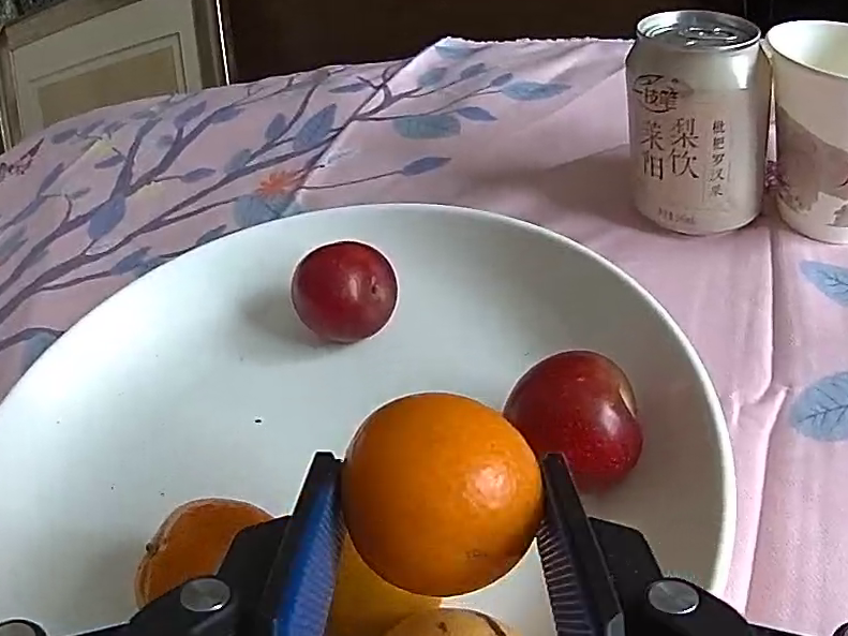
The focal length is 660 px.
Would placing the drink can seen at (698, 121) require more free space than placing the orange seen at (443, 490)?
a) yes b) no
a)
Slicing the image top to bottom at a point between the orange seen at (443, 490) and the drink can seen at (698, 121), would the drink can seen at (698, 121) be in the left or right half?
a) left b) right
b)
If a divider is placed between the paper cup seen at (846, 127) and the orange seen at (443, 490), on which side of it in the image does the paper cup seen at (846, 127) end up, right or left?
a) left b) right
b)
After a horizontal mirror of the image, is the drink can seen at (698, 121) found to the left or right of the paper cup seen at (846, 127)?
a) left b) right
b)
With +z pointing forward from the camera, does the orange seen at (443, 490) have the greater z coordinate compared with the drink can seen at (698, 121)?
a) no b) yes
a)
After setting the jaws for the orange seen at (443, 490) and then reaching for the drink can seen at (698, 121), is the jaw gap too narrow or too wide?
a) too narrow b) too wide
a)
